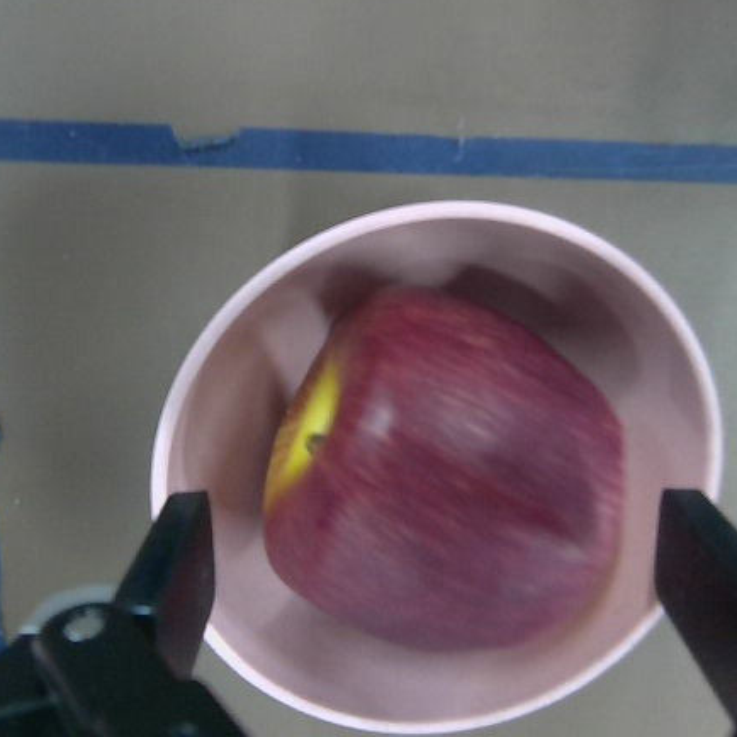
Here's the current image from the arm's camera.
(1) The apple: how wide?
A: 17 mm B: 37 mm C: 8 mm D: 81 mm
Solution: D
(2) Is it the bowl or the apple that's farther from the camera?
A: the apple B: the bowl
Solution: B
